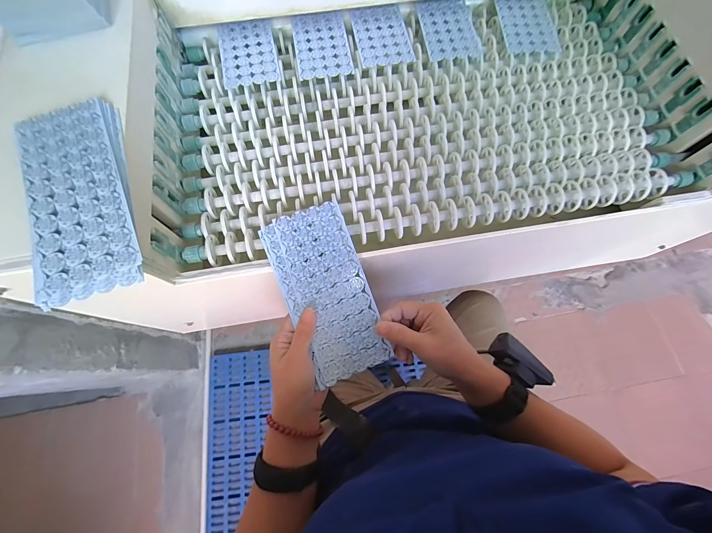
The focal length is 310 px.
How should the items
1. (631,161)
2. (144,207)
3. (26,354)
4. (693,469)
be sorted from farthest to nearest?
1. (693,469)
2. (26,354)
3. (631,161)
4. (144,207)

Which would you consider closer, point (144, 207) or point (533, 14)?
point (144, 207)

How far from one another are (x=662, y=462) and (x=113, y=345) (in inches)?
72.47

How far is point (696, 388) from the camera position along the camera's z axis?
1.21 metres

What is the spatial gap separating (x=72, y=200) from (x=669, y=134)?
0.76 meters

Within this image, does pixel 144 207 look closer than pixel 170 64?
Yes

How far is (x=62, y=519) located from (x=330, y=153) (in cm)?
158.0

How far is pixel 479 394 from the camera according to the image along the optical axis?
0.34m

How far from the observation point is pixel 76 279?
267 mm

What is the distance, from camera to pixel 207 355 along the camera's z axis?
1.25 meters

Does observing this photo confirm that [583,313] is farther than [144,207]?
Yes

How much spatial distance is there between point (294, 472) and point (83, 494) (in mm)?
1351

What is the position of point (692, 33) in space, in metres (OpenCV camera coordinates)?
(0.455, -0.315, 0.423)

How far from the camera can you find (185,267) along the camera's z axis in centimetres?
39.7

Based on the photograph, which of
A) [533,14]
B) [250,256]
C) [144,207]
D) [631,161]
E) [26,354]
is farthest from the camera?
[26,354]

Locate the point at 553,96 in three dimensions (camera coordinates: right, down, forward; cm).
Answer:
(29.9, -25.8, 47.5)

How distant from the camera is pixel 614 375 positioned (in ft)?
4.04

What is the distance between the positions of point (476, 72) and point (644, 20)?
26.4 centimetres

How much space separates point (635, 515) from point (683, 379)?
153.5 cm

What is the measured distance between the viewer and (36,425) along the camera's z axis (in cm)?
113.7

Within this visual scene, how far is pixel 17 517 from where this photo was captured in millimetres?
1078

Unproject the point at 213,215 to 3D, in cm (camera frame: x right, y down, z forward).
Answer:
(-18.8, -6.7, 41.3)

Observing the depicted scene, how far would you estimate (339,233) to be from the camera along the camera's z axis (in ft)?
1.25
